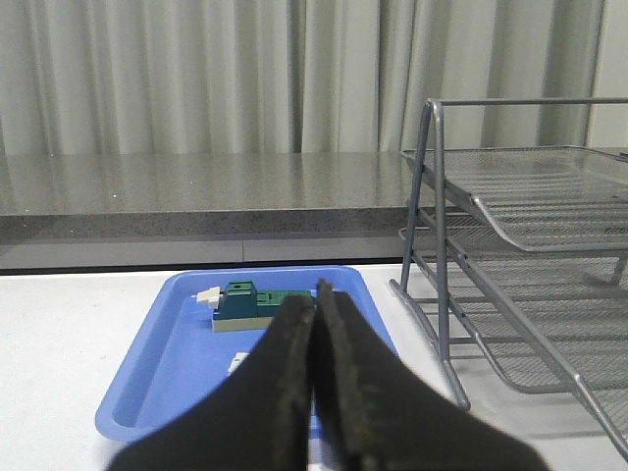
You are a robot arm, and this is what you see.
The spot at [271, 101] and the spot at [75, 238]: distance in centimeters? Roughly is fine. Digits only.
66
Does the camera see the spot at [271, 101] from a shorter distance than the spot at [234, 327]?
no
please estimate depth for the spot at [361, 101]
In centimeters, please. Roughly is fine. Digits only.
123
